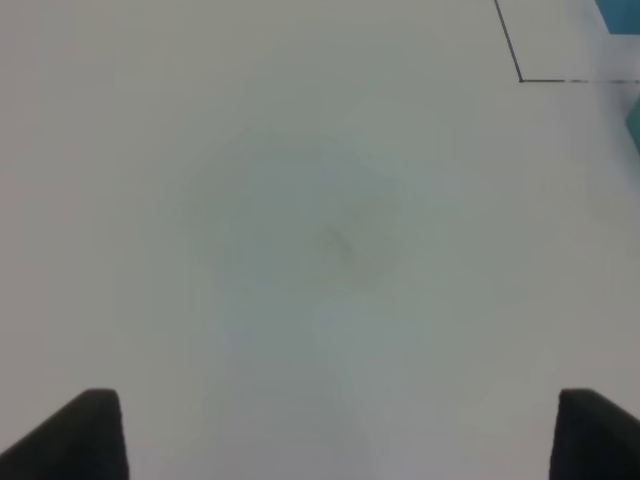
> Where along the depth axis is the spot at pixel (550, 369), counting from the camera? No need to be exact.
It's 38 centimetres away.
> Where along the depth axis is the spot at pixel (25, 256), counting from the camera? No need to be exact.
It's 40 centimetres away.
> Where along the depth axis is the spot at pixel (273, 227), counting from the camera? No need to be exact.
It's 43 centimetres away.
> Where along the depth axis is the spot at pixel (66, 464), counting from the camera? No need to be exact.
It's 10 centimetres away.
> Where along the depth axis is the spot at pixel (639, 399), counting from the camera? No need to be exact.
It's 37 centimetres away.
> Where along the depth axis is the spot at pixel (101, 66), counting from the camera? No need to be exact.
It's 50 centimetres away.
